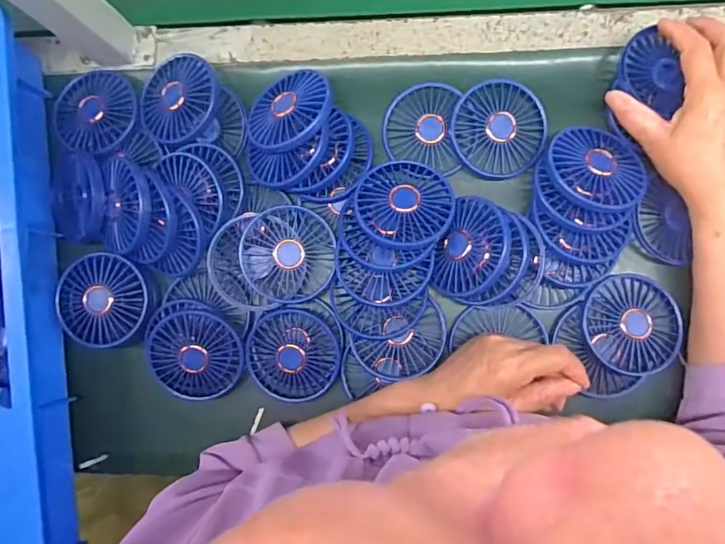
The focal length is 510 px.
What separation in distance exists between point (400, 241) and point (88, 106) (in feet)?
1.10

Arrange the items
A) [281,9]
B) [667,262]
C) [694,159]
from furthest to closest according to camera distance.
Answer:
[281,9]
[667,262]
[694,159]

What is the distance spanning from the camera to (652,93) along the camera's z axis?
0.45 metres

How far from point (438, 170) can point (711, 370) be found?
0.28 m

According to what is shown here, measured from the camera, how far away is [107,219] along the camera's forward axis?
473mm

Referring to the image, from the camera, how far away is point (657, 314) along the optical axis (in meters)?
0.46

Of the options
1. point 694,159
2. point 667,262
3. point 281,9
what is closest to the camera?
point 694,159

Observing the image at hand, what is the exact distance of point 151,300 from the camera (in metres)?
0.50

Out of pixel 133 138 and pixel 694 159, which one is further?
pixel 133 138

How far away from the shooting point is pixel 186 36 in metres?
0.52

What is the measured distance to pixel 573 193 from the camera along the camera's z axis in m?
0.43

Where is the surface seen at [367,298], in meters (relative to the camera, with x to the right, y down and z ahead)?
(0.005, 0.024, 0.459)

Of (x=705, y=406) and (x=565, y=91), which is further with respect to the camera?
(x=565, y=91)

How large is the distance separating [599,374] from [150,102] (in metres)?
0.50

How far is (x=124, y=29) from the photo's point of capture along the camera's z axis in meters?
0.49

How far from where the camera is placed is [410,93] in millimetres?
479

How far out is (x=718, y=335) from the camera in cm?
41.8

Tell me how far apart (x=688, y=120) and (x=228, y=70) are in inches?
16.17

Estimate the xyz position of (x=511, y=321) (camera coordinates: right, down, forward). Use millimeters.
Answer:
(138, 45, 474)

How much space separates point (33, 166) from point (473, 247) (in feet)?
1.35

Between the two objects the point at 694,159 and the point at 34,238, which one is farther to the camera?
the point at 34,238

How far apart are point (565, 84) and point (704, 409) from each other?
11.95 inches

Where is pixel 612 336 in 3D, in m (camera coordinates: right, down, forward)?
(0.220, 0.057, 0.452)
